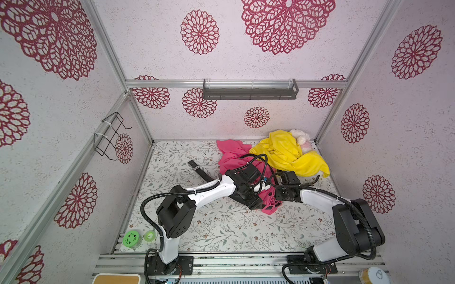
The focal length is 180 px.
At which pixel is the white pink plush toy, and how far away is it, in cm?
(307, 144), 106.9 cm
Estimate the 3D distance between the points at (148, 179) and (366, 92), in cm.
123.7
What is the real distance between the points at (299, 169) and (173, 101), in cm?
82.6
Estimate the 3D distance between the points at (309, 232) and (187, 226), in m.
0.63
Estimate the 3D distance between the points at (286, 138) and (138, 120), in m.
0.92
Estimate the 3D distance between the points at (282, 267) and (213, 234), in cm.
32.9
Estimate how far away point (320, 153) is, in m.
1.23
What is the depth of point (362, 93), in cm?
87.4
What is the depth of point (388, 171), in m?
0.75
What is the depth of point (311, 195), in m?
0.61
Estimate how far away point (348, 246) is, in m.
0.46
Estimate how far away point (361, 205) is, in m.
0.48
